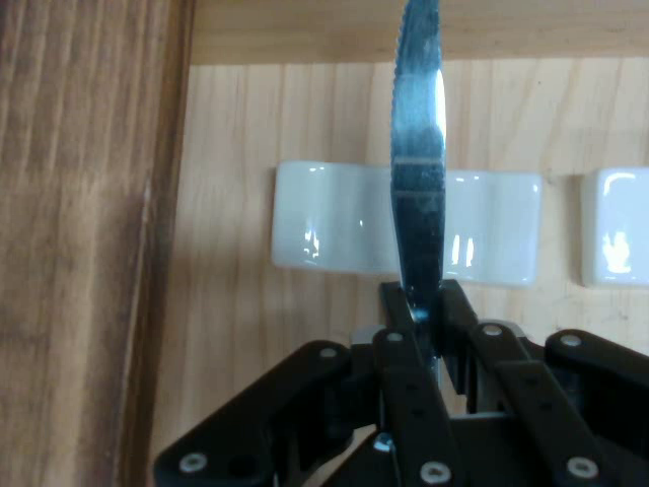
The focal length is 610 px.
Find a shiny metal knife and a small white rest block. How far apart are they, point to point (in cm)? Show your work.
Shiny metal knife: pixel (418, 188), depth ≈ 17.3 cm
Small white rest block: pixel (614, 193), depth ≈ 22.0 cm
Difference across the image ≈ 7.6 cm
Depth difference = 22.0 − 17.3 = 4.7 cm
Straight-line distance = √(difference across the image² + depth difference²) = √(7.6² + 4.7²) = 8.9 cm
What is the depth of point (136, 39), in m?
0.166
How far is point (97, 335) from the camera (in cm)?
15.3
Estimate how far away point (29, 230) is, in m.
0.162
